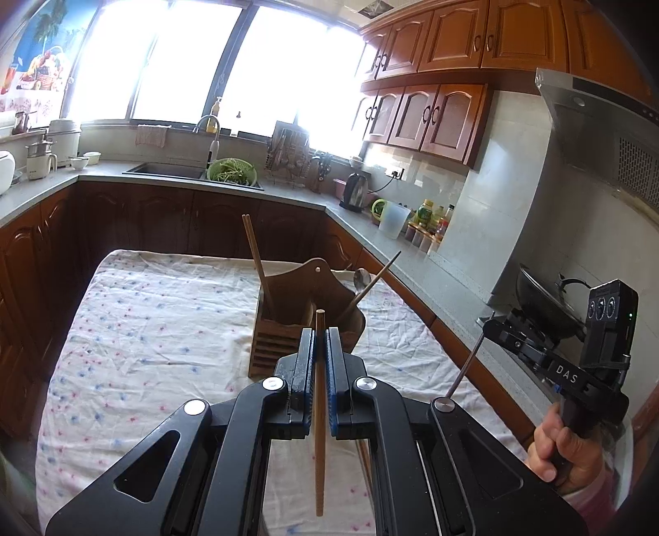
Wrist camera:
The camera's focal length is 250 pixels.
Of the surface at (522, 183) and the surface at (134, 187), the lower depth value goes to the surface at (522, 183).
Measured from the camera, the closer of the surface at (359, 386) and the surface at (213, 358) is the surface at (359, 386).
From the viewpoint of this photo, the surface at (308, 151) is 158.1 cm away.
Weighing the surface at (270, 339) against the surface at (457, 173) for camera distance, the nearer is the surface at (270, 339).
